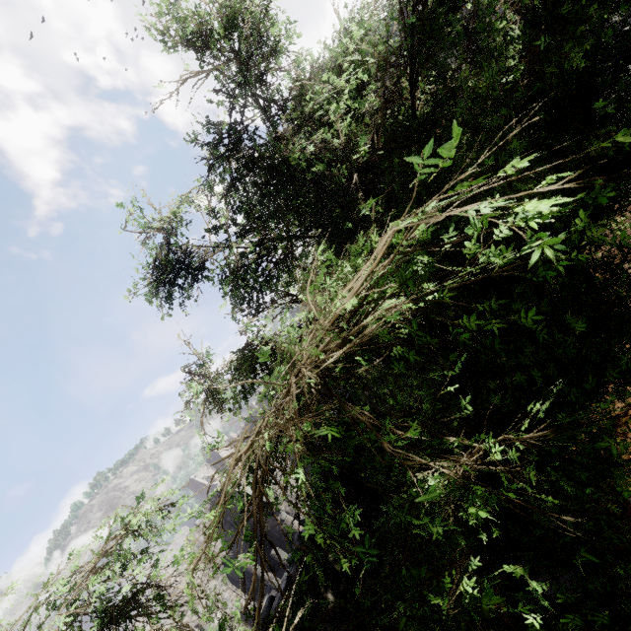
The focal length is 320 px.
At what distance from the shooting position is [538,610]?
1787mm

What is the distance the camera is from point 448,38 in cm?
323

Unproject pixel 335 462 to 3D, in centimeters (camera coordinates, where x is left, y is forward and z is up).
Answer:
(-9, 145, -68)

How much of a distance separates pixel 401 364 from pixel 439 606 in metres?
9.01

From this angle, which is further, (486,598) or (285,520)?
(285,520)

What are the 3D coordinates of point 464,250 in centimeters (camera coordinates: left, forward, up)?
(-63, 134, 27)

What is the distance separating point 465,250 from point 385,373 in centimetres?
639

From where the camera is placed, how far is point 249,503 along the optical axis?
5.43ft

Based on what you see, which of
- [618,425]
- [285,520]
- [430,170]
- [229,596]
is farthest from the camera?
[229,596]

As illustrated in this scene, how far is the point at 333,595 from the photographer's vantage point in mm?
6449

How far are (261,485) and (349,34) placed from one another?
7588 millimetres

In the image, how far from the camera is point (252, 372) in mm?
6301

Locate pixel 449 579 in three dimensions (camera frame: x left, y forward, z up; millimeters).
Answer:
(-911, 2152, -1799)

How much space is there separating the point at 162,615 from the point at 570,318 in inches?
1060

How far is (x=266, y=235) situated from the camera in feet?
16.3

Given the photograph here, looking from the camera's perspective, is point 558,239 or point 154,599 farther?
point 154,599

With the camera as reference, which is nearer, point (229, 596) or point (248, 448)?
point (248, 448)

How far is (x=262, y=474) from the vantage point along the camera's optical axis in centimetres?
169

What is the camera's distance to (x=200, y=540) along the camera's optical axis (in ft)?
73.6

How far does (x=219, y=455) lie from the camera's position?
45.2 m

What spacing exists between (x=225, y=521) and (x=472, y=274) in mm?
26570

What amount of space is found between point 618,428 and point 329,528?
10709mm

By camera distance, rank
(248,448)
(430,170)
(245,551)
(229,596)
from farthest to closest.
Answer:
(245,551) > (229,596) > (248,448) > (430,170)
